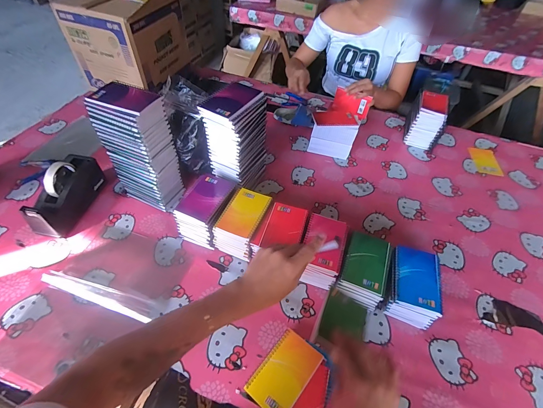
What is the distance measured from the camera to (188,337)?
0.379m

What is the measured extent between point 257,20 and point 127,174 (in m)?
1.806

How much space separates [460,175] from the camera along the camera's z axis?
3.013ft

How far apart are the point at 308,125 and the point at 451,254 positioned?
619 millimetres

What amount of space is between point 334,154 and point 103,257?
2.363 feet

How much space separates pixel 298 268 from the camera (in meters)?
0.419

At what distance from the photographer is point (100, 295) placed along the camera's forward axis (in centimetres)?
60.6

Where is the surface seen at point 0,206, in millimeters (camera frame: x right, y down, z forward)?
(-723, 7, 750)

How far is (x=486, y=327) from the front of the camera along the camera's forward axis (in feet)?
1.973

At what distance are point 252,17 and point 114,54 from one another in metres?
1.371

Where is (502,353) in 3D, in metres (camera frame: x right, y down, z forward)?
(0.469, 0.303, 0.572)

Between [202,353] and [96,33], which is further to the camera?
[96,33]

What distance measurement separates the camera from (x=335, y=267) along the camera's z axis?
1.906ft

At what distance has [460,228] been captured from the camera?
2.534 feet

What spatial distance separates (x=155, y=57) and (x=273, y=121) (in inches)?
19.31

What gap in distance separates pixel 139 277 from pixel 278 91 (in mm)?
898

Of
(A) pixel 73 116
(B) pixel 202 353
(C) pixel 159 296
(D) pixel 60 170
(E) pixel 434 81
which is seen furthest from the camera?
(E) pixel 434 81

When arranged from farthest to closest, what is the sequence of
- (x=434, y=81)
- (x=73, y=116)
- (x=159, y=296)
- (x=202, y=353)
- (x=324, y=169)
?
(x=434, y=81)
(x=73, y=116)
(x=324, y=169)
(x=159, y=296)
(x=202, y=353)

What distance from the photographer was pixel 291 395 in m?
0.484

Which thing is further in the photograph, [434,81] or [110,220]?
[434,81]

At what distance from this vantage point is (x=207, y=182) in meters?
0.696

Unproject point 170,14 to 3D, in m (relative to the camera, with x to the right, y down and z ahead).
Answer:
(-0.370, -0.693, 1.031)
